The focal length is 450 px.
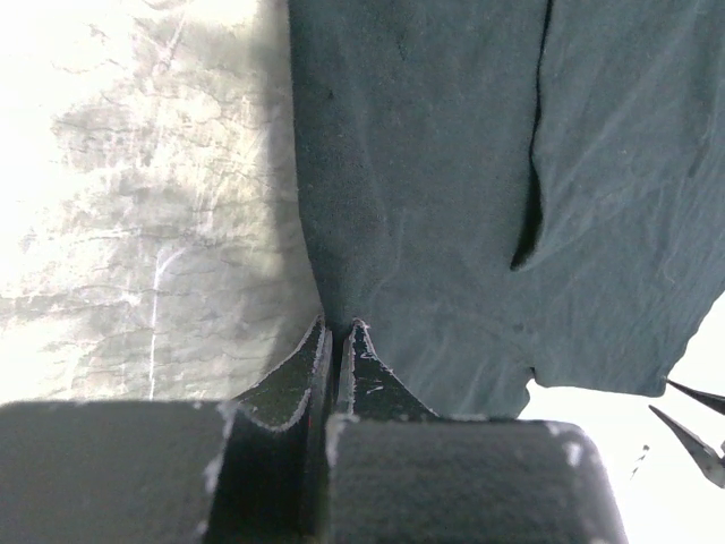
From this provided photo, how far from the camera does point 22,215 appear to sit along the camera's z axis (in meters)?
0.11

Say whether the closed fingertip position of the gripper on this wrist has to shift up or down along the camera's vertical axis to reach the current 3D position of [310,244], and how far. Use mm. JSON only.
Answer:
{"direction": "up", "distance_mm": 28}

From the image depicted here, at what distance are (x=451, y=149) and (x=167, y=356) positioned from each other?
0.13 metres

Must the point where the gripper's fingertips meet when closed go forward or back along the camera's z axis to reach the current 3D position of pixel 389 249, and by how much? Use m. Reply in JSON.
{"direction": "forward", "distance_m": 0.028}

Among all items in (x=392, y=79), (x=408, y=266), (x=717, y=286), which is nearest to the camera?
(x=392, y=79)

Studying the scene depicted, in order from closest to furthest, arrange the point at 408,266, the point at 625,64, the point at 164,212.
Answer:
the point at 164,212 < the point at 408,266 < the point at 625,64

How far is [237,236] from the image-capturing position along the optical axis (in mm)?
142

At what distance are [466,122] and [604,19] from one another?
90 mm

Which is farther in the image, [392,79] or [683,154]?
[683,154]

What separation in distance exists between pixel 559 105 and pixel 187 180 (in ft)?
0.56

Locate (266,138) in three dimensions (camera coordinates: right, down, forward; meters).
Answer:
(-0.029, -0.041, 0.134)

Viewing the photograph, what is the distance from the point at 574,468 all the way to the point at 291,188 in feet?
0.42

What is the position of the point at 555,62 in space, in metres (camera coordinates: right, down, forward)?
(0.086, -0.093, 0.193)

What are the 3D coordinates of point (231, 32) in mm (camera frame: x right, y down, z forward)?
(-34, -64, 116)

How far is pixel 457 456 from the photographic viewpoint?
32 mm

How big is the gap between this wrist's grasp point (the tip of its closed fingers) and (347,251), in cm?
3.0

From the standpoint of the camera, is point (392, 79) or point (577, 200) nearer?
point (392, 79)

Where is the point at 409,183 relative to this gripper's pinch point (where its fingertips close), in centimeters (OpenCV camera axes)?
(2.5, -5.4, 2.5)

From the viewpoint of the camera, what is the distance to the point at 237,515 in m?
0.04

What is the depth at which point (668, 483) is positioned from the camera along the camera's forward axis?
2.432 ft

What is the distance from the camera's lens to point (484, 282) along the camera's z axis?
23.0 cm

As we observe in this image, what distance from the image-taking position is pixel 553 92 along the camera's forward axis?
0.20 metres

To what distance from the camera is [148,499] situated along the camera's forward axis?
3.0cm

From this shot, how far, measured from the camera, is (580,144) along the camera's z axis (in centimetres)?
22.6

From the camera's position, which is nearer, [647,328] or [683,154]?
[683,154]

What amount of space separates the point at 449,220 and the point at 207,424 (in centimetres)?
17.4

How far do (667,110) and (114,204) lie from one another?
31.0 centimetres
